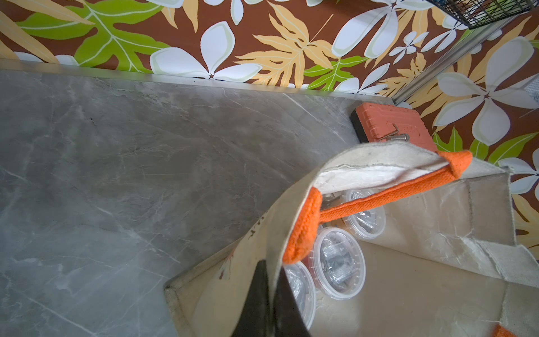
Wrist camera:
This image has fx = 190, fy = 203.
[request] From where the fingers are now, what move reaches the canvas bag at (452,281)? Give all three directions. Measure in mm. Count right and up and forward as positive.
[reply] [+224, -132, +83]
